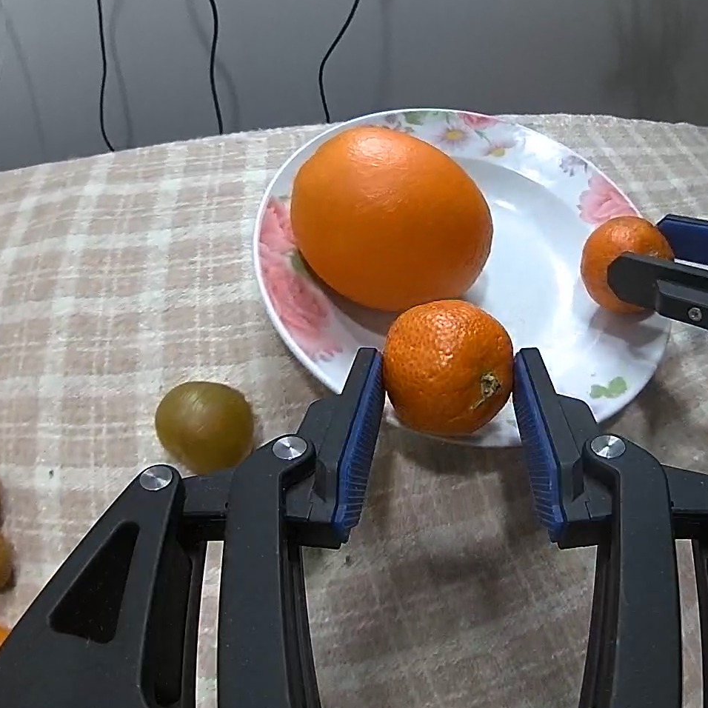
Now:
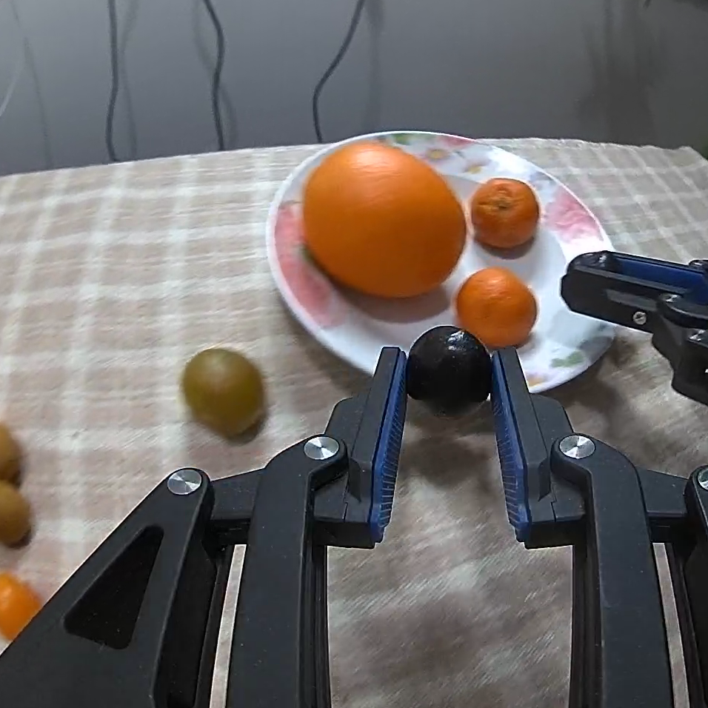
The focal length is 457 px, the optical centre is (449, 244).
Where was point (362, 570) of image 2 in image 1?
[369, 632]
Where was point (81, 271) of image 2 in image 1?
[56, 282]
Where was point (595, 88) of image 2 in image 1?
[621, 60]
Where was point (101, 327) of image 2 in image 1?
[76, 348]
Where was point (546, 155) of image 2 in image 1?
[575, 133]
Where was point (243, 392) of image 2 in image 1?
[225, 433]
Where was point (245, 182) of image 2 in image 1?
[237, 171]
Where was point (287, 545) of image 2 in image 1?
on the gripper
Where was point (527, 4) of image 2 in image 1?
out of view
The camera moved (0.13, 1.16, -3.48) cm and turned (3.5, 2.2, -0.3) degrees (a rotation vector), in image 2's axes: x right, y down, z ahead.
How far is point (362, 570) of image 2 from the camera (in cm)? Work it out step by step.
Match in image 1: (369, 632)
Lens distortion: too large to triangulate
Depth by eye ≈ 12.7 cm
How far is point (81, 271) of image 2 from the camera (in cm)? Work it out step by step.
Match in image 1: (56, 282)
Lens distortion: too large to triangulate
Depth by eye ≈ 18.0 cm
